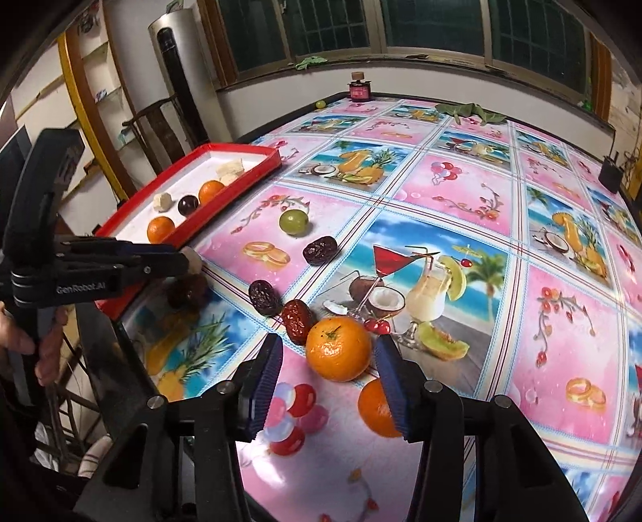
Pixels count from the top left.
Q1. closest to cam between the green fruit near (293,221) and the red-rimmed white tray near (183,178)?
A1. The green fruit.

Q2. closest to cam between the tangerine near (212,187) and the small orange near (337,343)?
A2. The small orange.

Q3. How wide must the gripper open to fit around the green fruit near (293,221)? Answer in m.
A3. 0.026 meters.

